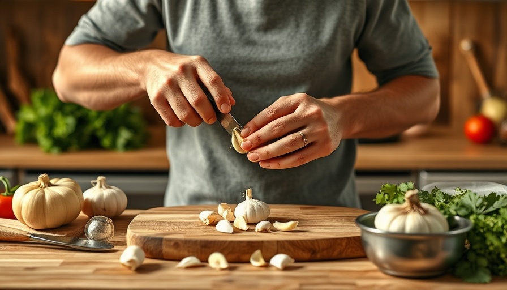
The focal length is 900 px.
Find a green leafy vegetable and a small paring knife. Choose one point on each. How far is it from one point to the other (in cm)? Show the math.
Green leafy vegetable: pixel (78, 125), depth ≈ 214.4 cm
Small paring knife: pixel (222, 116), depth ≈ 124.3 cm
Difference across the image ≈ 37.4 cm
Depth difference = 214.4 - 124.3 = 90.1 cm
Distance = √(difference across the image² + depth difference²) = √(37.4² + 90.1²) = 97.6 cm
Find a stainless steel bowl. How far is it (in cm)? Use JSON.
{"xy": [413, 248], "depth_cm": 103.8}
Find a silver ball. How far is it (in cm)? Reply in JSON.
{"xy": [99, 229], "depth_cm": 118.7}
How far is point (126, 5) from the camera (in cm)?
144.5
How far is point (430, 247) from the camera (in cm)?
103.8
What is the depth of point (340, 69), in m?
1.477
